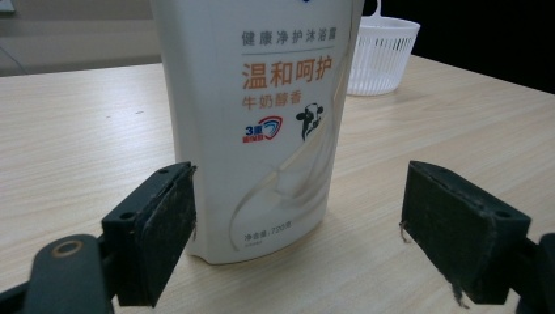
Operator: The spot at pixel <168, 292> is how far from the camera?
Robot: 15.5 centimetres
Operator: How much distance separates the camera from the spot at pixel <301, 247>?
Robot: 18.7 centimetres
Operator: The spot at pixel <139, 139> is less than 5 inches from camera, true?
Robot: No
